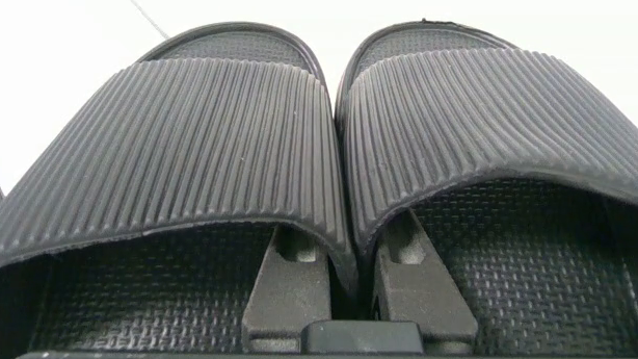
What's the range from the camera to point column 206, row 48? No need to be exact.
Answer: Roughly 0.13 meters
How far is point column 632, row 21 from me, looking through this camera? No need to be exact.
Answer: Roughly 0.34 meters
Is point column 474, row 42 nearer to the camera than point column 573, row 87, or the other way round?
Answer: Point column 573, row 87
Depth of point column 468, row 37 from the viewer? No need to be exact.
Answer: Roughly 0.13 meters
